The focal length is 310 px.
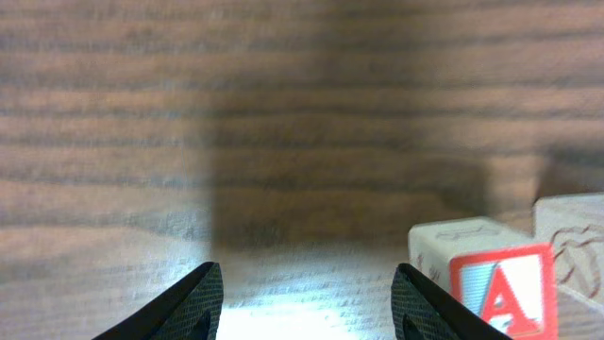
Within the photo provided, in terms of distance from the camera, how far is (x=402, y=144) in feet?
0.36

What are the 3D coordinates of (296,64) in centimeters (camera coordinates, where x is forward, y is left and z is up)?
(10.7, 0.3, 3.7)

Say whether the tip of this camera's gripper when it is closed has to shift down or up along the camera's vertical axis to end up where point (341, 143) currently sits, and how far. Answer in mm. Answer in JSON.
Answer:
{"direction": "up", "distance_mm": 44}

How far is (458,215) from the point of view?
0.11 metres

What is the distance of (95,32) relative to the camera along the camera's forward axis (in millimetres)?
103

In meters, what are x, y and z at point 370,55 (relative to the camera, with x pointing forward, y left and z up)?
(0.108, -0.023, 0.041)

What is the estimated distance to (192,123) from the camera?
10.7cm

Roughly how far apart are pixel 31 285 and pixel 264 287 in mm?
83

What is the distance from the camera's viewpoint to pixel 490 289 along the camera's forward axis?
0.08 metres

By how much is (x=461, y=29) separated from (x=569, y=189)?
2.85 inches

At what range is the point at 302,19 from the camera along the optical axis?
0.347 feet

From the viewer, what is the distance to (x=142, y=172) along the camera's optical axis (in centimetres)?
10.7

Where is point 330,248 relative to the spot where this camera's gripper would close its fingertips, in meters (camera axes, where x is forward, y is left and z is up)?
(0.017, -0.011, 0.005)

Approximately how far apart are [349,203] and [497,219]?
0.06 metres

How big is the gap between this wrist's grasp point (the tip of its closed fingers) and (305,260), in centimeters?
1.7

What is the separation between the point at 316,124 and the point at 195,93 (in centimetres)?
4.3

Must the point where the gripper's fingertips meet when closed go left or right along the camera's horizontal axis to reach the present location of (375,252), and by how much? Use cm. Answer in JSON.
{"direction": "right", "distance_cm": 2.7}

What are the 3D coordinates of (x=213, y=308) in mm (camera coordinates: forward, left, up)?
(90, 27, -41)

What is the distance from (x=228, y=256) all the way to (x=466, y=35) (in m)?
0.12

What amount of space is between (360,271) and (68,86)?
4.79 inches

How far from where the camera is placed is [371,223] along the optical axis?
11.2 centimetres

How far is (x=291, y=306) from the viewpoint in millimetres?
113
